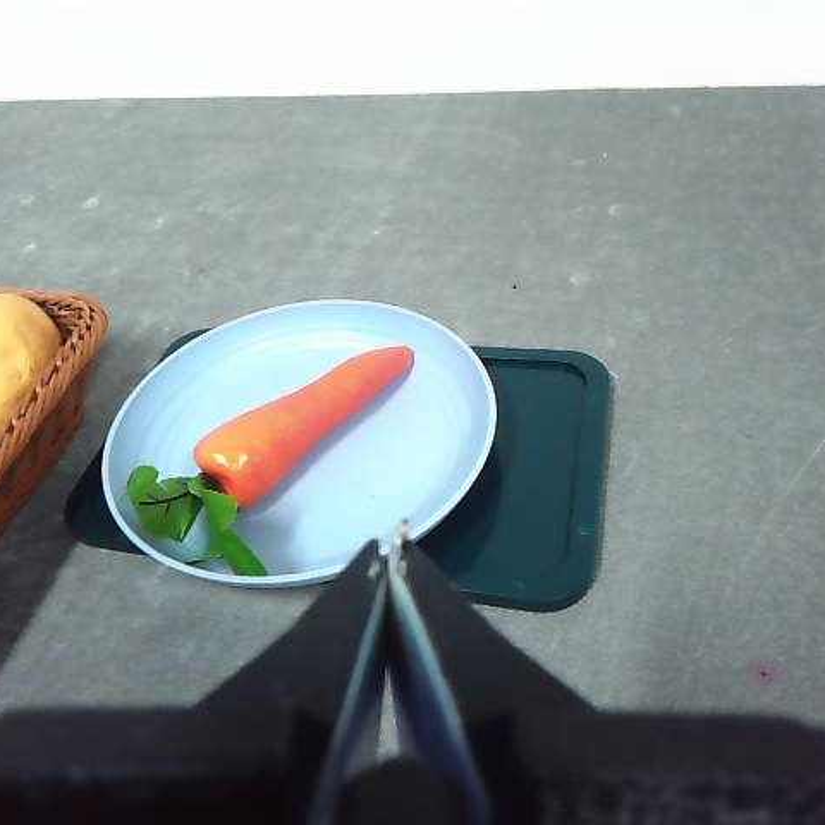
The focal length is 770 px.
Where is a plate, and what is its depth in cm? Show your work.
Position in the image: (406, 456)
Endpoints: (119, 525), (477, 357)
Apparent span = sqrt((477 - 119)**2 + (525 - 357)**2) = 395 px
True span ~ 19.8 cm
Depth = focal length * true span / apparent span = 770 * 19.8 / 395 = 38.6 cm
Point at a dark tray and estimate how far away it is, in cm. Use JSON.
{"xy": [518, 545], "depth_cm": 36.1}
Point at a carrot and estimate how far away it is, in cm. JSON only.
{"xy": [246, 454], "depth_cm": 36.6}
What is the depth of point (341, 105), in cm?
75.0
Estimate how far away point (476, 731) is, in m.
0.070
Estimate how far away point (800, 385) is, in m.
0.417
